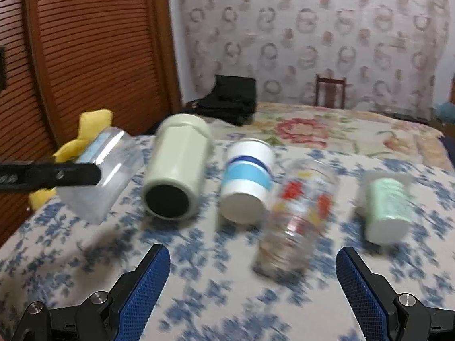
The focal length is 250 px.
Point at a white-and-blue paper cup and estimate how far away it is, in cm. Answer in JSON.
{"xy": [247, 183], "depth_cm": 25.5}
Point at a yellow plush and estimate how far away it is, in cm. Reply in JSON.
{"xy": [95, 122], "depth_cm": 62.7}
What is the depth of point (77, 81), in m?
0.73
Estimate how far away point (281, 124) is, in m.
1.19
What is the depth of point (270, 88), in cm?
203.4
